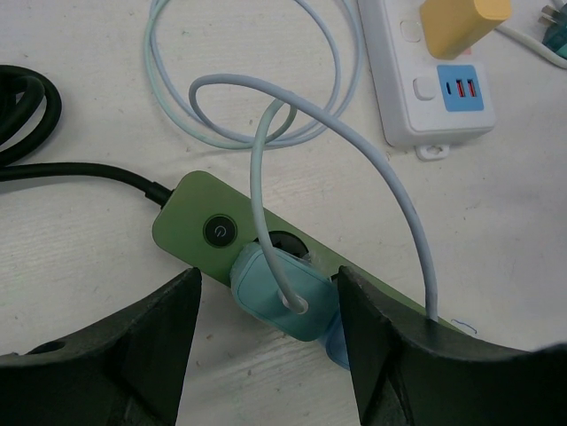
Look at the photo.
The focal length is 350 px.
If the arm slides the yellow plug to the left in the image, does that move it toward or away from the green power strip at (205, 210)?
toward
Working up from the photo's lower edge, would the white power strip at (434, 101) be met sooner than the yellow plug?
yes
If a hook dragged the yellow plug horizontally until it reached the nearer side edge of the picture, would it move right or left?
right
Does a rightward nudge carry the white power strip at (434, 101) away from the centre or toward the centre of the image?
away from the centre
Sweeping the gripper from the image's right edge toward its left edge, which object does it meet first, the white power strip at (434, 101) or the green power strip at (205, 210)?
the white power strip
